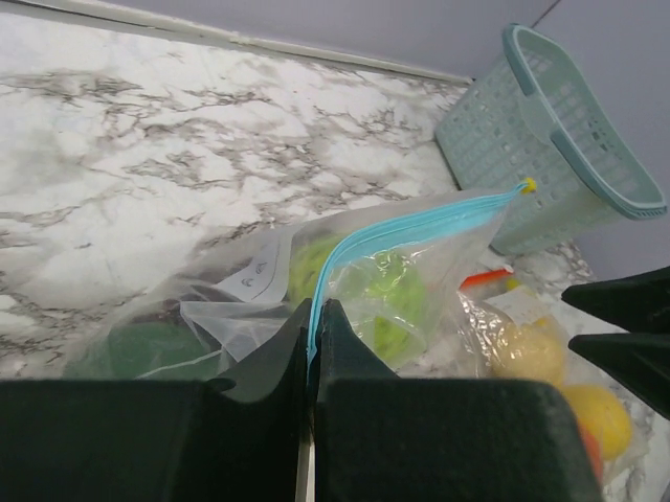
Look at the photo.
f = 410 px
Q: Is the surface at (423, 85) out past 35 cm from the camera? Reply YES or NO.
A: YES.
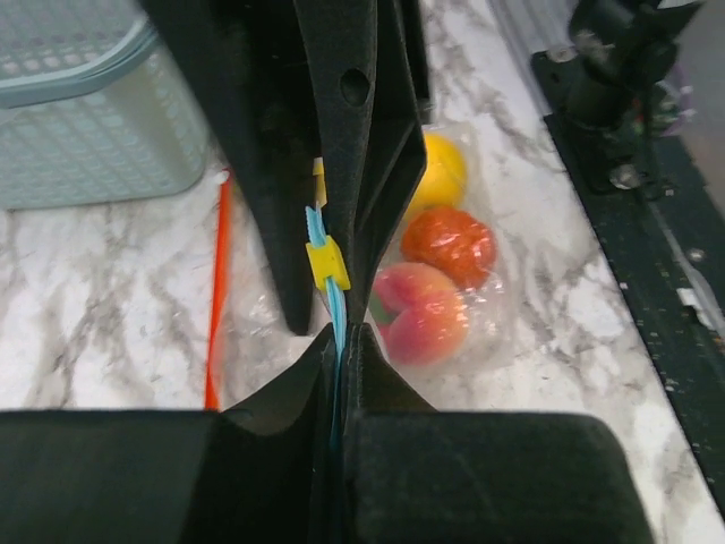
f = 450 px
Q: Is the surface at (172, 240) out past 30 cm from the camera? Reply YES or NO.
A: YES.
